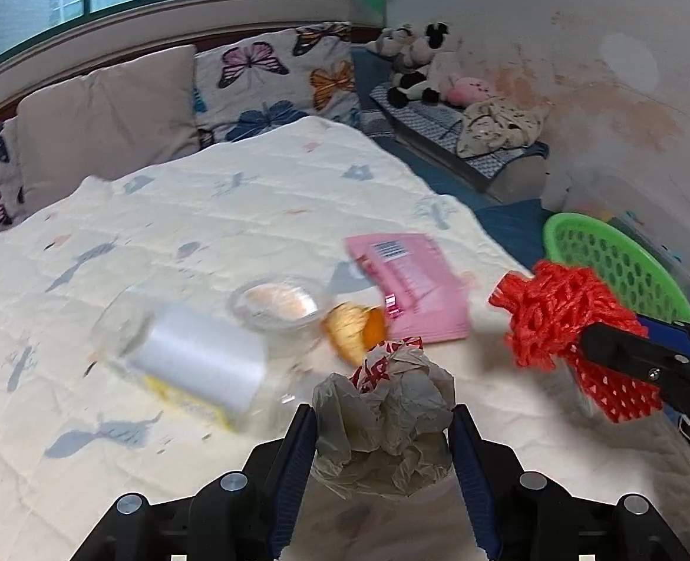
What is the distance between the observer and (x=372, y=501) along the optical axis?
171 millimetres

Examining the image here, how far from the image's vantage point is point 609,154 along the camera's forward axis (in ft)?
2.670

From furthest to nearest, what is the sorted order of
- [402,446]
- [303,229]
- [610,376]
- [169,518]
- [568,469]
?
[303,229]
[568,469]
[610,376]
[402,446]
[169,518]

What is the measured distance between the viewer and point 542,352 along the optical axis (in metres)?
0.144

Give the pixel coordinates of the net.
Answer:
(558,323)

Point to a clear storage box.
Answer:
(634, 217)

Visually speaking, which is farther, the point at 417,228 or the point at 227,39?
the point at 227,39

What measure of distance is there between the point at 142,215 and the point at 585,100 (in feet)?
3.741

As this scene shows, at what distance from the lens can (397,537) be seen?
0.156 metres

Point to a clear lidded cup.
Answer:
[278, 302]

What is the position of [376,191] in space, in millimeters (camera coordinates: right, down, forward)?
(34, -102, 407)

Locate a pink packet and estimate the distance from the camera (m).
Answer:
(416, 287), 0.245 m

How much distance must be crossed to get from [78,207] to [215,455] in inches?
15.49

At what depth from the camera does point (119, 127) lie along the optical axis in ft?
2.660

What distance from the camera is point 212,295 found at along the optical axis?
27.8cm

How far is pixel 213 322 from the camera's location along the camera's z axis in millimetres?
258

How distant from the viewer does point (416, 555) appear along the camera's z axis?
14.7cm

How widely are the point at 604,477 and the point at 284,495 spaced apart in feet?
0.755

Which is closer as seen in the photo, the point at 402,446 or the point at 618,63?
the point at 402,446

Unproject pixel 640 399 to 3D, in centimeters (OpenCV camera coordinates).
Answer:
(15.5, 5.8, 13.6)

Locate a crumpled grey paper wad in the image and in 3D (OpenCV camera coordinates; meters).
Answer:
(384,429), at (0.012, 0.047, 0.108)

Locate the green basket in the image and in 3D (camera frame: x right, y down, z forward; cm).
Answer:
[623,264], at (40.6, -3.7, 42.2)

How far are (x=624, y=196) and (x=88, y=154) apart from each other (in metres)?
1.508
